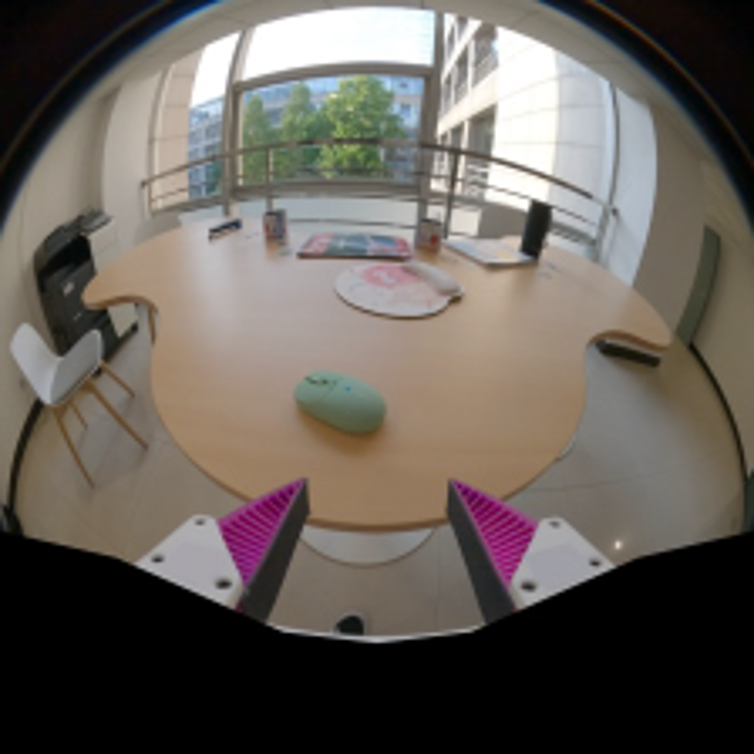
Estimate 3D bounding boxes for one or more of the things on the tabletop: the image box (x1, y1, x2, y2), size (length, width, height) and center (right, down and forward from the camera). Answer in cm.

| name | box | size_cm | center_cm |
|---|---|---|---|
| green computer mouse | [296, 370, 387, 434] | [9.4, 4.8, 3.1] | [-3.9, 2.9, 30.5] |

